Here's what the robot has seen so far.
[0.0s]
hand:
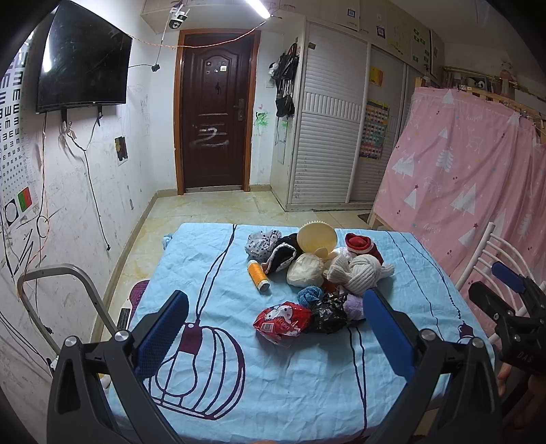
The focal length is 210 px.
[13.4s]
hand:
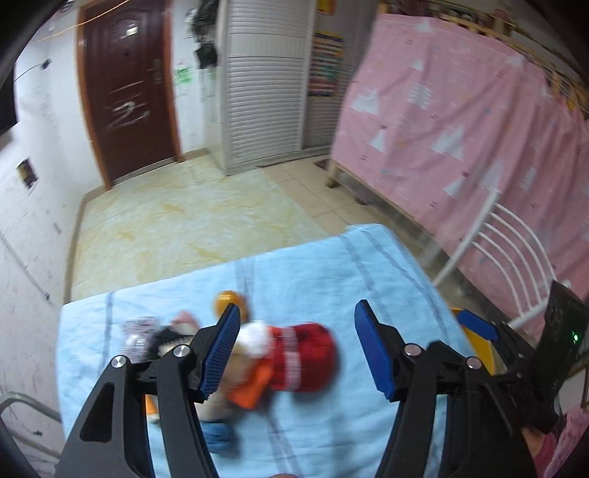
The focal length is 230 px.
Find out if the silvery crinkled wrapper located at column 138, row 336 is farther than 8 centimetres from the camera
yes

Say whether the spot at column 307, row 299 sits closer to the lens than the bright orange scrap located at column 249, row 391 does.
no

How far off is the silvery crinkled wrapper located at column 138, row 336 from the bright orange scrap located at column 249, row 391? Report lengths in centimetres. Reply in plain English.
Somewhere around 13.4 centimetres.

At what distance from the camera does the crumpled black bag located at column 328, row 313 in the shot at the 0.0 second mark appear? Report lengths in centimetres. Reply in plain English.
22.0 centimetres from the camera.

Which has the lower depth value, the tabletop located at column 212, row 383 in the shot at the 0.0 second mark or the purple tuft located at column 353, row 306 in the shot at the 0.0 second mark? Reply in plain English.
That's the tabletop.

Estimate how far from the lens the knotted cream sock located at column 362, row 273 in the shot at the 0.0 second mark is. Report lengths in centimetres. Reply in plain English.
Maybe 25.7 centimetres.

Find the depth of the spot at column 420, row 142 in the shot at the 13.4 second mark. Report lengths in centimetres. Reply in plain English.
About 107.4 centimetres from the camera.

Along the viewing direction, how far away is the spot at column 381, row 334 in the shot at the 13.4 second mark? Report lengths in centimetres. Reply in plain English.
Approximately 8.7 centimetres.

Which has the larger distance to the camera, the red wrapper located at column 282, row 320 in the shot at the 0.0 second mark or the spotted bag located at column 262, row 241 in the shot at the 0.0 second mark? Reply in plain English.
the spotted bag

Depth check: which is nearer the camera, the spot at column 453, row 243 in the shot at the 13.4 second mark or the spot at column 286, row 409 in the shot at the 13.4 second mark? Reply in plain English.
Looks like the spot at column 286, row 409 in the shot at the 13.4 second mark.

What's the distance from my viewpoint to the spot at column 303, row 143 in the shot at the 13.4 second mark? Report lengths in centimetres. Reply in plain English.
Roughly 209.4 centimetres from the viewpoint.

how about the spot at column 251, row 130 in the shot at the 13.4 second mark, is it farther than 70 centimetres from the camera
yes

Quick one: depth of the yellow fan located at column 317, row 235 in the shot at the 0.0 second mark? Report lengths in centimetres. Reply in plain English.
Depth: 31.2 centimetres.

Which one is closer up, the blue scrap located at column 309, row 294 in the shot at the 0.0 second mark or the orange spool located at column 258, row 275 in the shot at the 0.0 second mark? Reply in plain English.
Looks like the blue scrap.

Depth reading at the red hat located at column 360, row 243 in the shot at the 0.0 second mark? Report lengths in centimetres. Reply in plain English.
It's 30.4 centimetres away.

